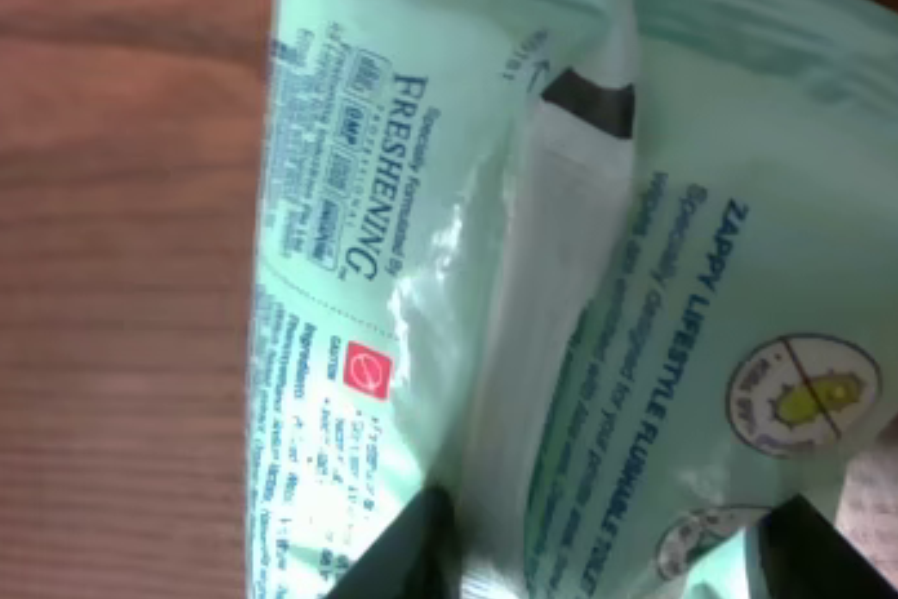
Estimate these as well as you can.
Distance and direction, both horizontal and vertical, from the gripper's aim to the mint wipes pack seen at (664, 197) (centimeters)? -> I'd say 0.8 cm to the right and 4.2 cm up.
